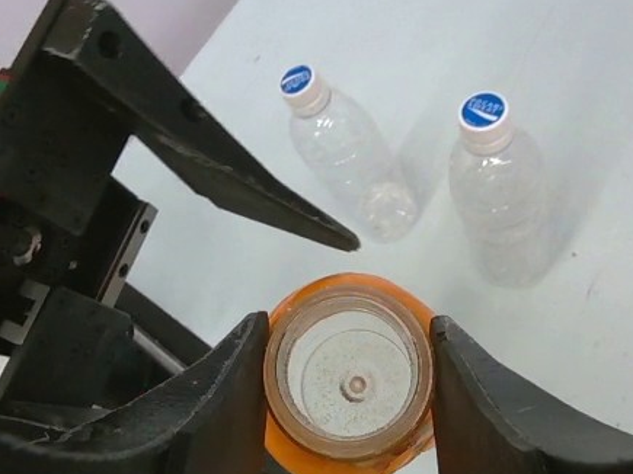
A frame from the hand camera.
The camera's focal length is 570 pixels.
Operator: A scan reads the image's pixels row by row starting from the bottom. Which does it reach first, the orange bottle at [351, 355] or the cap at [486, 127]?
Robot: the orange bottle
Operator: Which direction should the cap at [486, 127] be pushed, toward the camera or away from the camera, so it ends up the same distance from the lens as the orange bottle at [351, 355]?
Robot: toward the camera
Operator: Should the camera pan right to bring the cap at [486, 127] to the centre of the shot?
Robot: yes
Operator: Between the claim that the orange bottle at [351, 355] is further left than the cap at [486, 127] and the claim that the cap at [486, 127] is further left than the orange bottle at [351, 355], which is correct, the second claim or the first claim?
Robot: the first claim
